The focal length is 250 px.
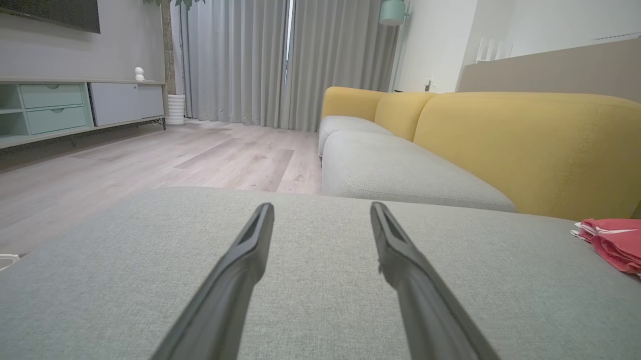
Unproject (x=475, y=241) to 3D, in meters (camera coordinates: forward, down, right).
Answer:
(0.363, 0.076, 0.234)

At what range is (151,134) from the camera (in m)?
2.41

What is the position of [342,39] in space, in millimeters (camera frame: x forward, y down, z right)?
(3281, -2062, 303)

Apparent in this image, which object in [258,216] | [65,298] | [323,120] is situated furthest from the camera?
[323,120]

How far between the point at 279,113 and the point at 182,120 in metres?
1.31

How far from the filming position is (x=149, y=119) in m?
2.36

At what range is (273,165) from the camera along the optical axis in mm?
1897

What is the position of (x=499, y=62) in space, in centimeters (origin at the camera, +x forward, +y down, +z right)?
(133.9, -72.6, 101.0)

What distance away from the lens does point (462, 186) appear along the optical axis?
2.408 ft

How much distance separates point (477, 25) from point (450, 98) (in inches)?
29.95

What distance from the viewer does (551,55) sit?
1.00 meters

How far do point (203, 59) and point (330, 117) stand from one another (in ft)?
7.32

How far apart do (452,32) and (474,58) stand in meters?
0.35

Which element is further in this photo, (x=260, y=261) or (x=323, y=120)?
(x=323, y=120)

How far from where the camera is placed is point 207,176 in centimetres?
151.7

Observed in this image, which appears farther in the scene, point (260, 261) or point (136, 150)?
point (136, 150)

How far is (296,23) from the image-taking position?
10.553 ft

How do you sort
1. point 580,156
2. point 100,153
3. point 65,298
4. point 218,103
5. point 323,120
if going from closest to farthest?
point 65,298, point 580,156, point 100,153, point 323,120, point 218,103

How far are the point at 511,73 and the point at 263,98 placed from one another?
9.964ft

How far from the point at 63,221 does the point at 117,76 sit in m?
2.06

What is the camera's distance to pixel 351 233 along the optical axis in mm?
353

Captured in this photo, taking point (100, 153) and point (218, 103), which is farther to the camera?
point (218, 103)

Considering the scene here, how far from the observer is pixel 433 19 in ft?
7.28
